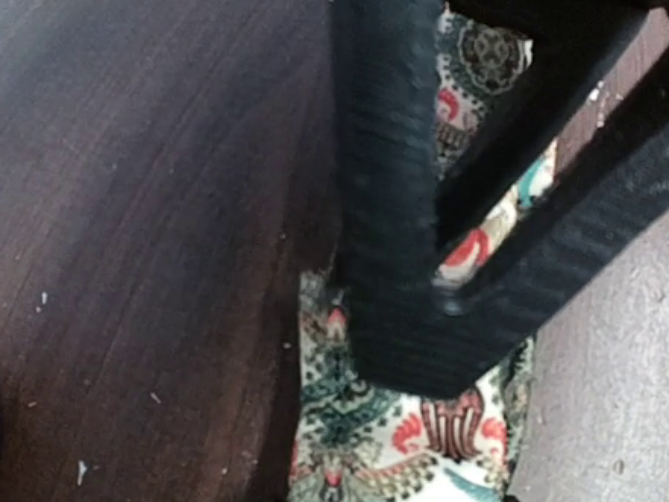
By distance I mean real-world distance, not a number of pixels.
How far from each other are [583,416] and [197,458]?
0.086m

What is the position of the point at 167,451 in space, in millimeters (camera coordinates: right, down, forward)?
(-38, 45, 106)

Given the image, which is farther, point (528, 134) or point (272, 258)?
point (272, 258)

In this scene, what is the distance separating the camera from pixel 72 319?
0.122 metres

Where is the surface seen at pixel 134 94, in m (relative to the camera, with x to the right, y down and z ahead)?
(-0.065, -0.050, 0.152)

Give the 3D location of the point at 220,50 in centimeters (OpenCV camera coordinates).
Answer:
(-3.8, -6.5, 15.5)

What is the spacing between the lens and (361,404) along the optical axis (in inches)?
3.34

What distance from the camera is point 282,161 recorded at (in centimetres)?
13.4

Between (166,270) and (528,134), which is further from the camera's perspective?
(166,270)

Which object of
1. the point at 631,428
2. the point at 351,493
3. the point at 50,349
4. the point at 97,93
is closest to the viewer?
the point at 351,493

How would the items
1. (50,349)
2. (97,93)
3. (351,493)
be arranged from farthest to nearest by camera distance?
1. (97,93)
2. (50,349)
3. (351,493)

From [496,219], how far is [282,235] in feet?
0.168

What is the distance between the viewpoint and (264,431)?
0.346 feet

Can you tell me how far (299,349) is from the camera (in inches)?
4.42

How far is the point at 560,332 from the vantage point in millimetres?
107

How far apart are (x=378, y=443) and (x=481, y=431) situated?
1.8cm

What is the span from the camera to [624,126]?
0.048 meters

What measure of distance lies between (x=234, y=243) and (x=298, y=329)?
0.028 metres

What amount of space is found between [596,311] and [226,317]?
0.285ft

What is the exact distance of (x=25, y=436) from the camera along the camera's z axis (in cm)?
11.0

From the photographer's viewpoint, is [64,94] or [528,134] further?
[64,94]

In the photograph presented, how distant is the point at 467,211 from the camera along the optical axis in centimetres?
9.3
